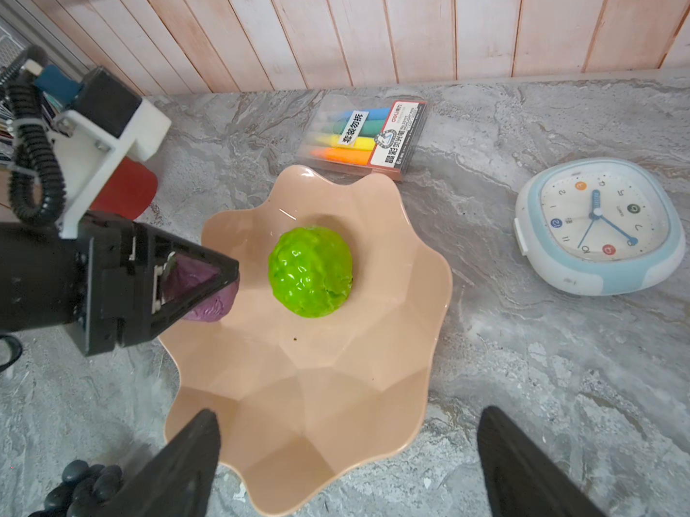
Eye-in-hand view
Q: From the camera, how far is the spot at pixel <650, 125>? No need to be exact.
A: That's 29 centimeters.
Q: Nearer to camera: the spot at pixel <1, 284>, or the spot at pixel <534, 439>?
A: The spot at pixel <1, 284> is closer to the camera.
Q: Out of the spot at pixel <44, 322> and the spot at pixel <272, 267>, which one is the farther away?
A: The spot at pixel <272, 267> lies farther out.
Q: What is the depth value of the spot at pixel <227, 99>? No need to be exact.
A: 52 centimeters.
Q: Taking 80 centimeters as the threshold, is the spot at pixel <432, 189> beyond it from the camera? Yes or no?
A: no
